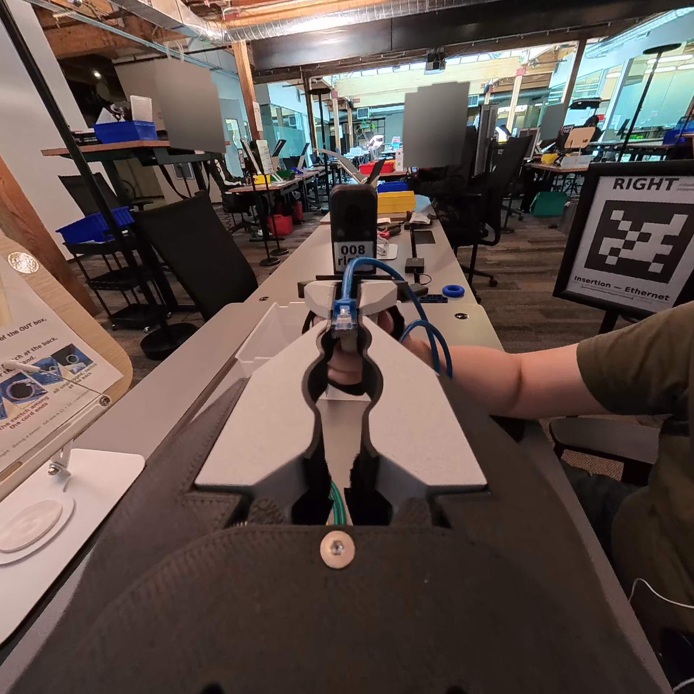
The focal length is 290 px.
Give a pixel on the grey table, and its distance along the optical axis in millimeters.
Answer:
(478, 328), 702 millimeters

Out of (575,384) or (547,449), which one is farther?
(547,449)

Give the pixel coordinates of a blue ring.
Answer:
(454, 289)

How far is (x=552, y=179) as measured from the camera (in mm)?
4337

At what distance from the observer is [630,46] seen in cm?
471.9

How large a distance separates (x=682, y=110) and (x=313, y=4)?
569.2cm

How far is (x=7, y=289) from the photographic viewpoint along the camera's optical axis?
315mm

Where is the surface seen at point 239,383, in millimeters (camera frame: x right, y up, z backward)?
(-34, -12, -93)

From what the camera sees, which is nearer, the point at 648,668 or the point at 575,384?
the point at 648,668

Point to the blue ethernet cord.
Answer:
[425, 318]

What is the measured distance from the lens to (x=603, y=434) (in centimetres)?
55.7

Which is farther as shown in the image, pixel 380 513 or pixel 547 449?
pixel 547 449

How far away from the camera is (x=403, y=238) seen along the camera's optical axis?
60.17 inches

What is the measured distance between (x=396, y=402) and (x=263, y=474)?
0.040 m

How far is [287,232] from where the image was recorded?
4623 millimetres

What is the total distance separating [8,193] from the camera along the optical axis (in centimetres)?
201.5

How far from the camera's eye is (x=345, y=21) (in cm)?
437.3

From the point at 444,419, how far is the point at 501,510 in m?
0.025

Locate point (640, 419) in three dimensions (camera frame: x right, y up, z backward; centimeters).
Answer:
(131.3, -32.2, -130.2)

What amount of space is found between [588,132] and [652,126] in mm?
1688
